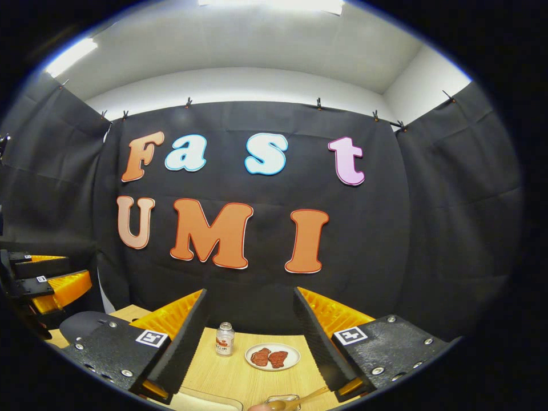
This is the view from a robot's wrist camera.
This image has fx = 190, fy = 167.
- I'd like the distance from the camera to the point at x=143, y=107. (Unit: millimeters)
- 973 millimeters.
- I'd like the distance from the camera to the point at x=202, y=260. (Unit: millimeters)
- 707 millimeters.
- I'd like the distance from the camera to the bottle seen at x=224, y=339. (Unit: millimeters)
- 418 millimeters.
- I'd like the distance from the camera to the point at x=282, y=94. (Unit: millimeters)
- 1135 millimeters.
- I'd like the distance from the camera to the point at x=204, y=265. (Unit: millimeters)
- 710 millimeters.
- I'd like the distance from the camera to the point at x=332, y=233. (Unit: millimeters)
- 750 millimeters.
